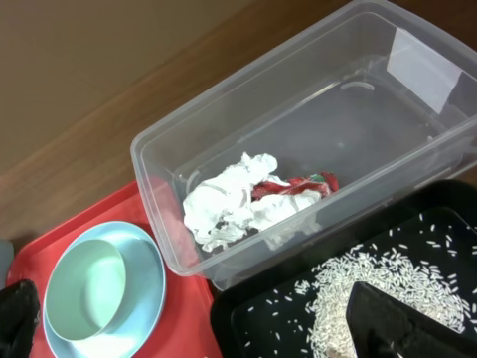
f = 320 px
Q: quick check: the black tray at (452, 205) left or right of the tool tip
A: Right.
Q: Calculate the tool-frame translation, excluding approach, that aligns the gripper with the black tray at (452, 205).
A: 9.8 inches to the right, 3.1 inches down.
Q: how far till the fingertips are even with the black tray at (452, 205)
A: 7.8 inches.
